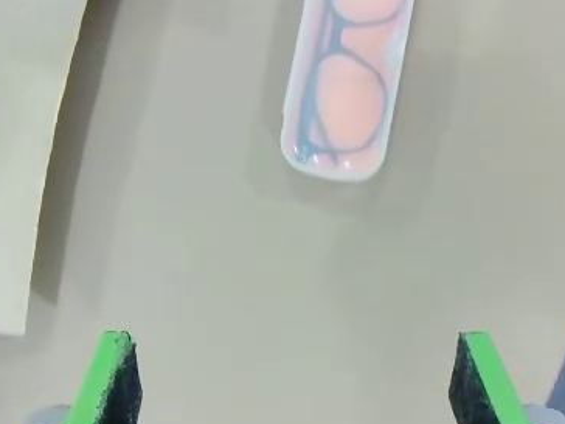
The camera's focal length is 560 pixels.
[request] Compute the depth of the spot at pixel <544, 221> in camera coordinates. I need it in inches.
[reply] Looks like 13.2 inches.
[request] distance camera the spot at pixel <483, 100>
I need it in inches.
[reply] The spot at pixel <483, 100> sits about 12.8 inches away.
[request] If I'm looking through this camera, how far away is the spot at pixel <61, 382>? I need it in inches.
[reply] Maybe 14.4 inches.
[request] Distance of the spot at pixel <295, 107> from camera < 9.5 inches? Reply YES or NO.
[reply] NO.
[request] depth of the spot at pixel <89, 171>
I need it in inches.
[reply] I'd estimate 13.4 inches.
